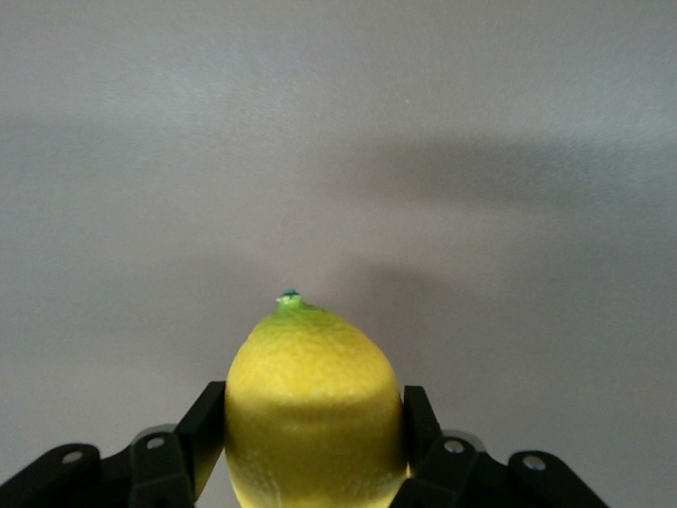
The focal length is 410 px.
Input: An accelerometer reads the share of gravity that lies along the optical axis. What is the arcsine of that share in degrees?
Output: 74
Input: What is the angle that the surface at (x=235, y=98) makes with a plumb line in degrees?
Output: 90
